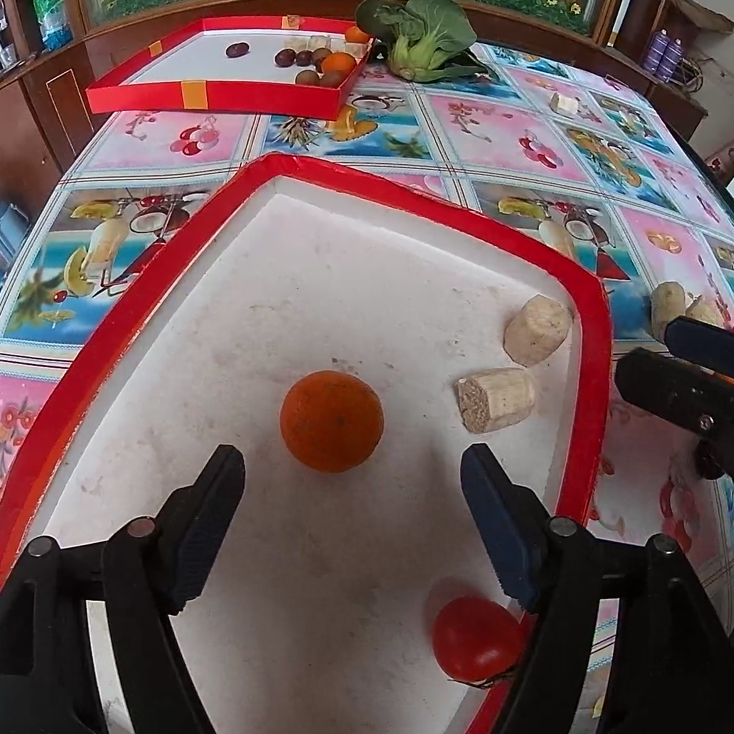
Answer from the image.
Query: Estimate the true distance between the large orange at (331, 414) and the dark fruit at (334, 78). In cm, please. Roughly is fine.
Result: Best guess: 29 centimetres.
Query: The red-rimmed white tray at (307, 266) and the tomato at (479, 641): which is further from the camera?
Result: It's the red-rimmed white tray.
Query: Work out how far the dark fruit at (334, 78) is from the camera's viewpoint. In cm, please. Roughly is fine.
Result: Around 27 centimetres.
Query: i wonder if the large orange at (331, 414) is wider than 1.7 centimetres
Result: Yes
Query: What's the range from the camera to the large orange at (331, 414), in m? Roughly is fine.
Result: Maybe 0.12 metres.
